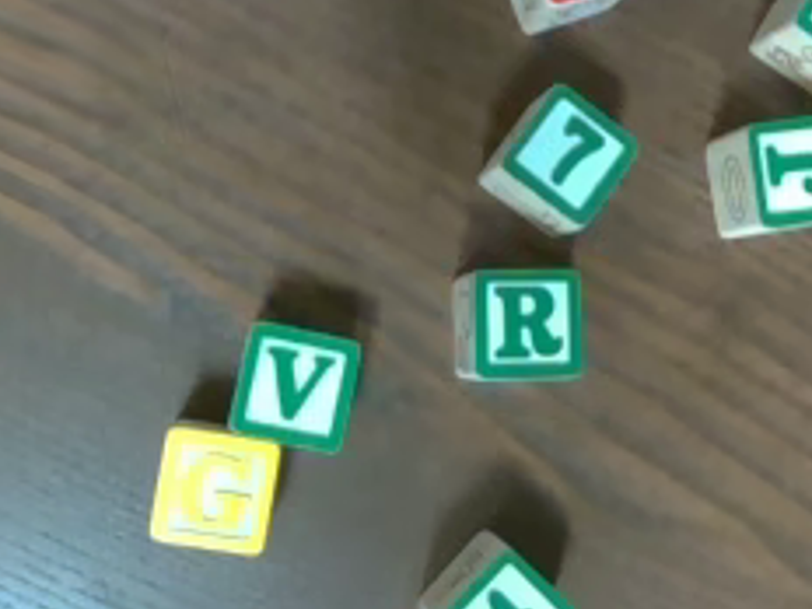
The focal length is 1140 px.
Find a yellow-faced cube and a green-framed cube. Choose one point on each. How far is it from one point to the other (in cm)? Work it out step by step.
Yellow-faced cube: at (211, 502), depth ≈ 29.9 cm
Green-framed cube: at (302, 365), depth ≈ 30.3 cm
Gap in the image plane ≈ 4.3 cm
Depth gap = 30.3 - 29.9 = 0.4 cm
Straight-line distance = √(gap in the image plane² + depth gap²) = √(4.3² + 0.4²) = 4.3 cm
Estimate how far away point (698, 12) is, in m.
0.351
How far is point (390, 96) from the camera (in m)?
0.338
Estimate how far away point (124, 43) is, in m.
0.329
